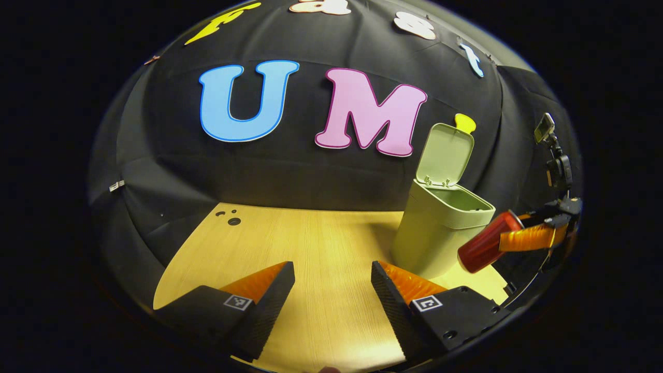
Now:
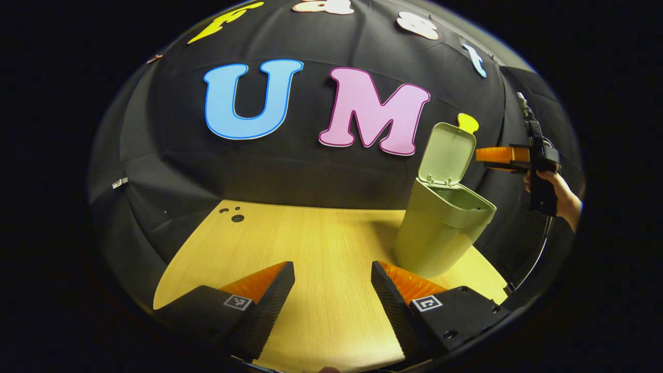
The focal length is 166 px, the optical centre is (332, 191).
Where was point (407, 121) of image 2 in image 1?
[404, 122]
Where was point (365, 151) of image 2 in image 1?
[362, 152]
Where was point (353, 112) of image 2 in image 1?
[349, 113]
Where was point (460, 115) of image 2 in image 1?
[457, 115]
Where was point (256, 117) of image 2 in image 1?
[251, 119]
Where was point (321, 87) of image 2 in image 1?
[317, 88]
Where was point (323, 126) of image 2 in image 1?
[320, 128]
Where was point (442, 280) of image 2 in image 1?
[441, 280]
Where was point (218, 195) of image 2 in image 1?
[214, 198]
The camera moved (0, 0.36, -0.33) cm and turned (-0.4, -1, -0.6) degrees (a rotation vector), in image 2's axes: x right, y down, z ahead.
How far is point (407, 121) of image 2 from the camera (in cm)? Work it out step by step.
Same point in image 1: (404, 122)
Lens distortion: too large to triangulate
Depth ≈ 48.3 cm
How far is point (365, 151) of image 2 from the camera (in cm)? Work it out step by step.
Same point in image 1: (362, 152)
Lens distortion: too large to triangulate
Depth ≈ 54.3 cm
